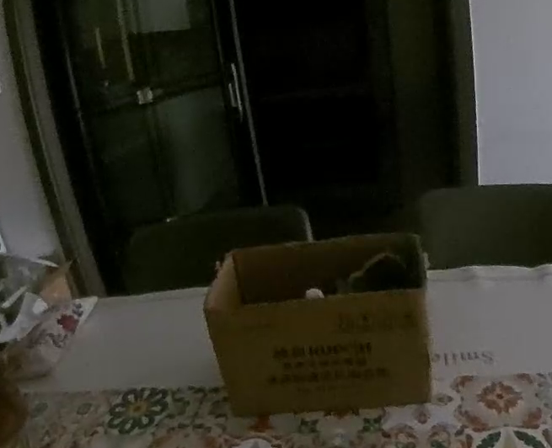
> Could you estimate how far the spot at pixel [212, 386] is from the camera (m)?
Estimated at 0.665m.
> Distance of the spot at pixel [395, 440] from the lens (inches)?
I'd say 19.7in.
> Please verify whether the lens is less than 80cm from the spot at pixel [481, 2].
No
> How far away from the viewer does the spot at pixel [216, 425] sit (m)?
About 0.584m.
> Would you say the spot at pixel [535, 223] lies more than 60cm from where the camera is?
Yes
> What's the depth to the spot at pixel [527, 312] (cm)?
About 67.9cm.
